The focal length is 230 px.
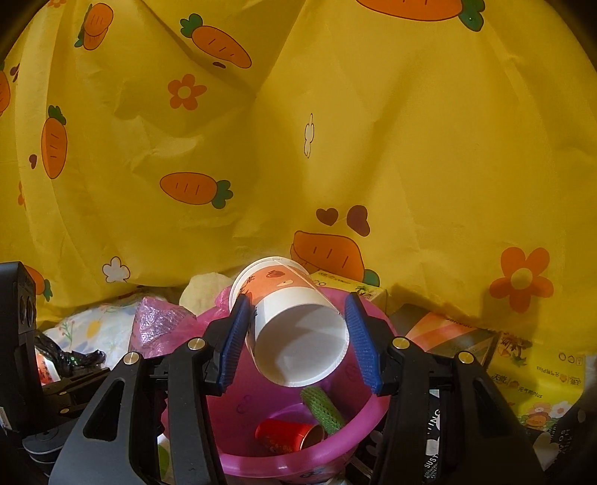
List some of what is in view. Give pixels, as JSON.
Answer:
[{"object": "red cup", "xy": [287, 437]}, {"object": "green foam net", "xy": [323, 409]}, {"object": "black bag", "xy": [71, 358]}]

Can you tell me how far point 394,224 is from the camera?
291mm

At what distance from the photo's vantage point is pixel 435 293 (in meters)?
0.264

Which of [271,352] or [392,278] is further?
[392,278]

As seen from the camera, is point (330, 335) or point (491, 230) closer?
point (330, 335)

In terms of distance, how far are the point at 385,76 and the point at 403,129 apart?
0.068 m

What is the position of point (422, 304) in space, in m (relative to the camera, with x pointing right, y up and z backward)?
(0.182, -0.087, -0.290)

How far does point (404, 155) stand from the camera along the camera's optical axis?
0.779ft

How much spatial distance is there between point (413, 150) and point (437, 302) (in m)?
0.200

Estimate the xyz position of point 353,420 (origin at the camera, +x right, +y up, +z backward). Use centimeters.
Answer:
(3.6, -11.2, -11.1)

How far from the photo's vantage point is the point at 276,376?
10.8 cm

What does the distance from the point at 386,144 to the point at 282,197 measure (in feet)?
0.857

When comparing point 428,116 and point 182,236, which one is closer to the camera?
point 428,116

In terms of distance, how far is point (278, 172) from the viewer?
44.9cm

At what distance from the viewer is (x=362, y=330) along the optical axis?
8.7 cm

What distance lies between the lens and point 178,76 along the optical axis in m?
0.328

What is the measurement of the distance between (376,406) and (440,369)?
78 millimetres

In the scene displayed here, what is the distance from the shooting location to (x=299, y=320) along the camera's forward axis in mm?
105
